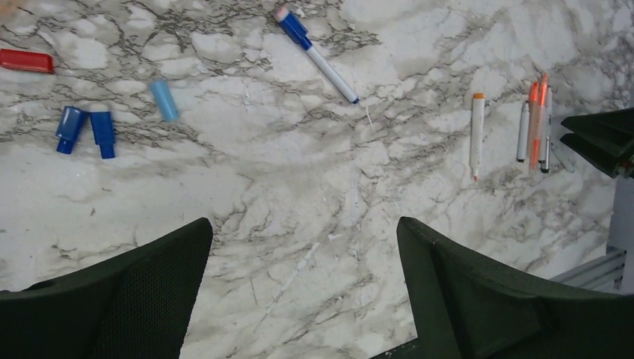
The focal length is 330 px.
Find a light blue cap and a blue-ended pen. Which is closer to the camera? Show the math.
Light blue cap: pixel (164, 100), depth: about 24.8 cm
Blue-ended pen: pixel (315, 54), depth: about 29.7 cm
Comparison: 24.8 < 29.7
Closer: light blue cap
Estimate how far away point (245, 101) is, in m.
0.285
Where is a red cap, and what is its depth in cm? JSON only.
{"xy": [26, 60], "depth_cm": 20.9}
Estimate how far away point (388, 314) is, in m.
0.410
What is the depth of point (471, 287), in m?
0.080
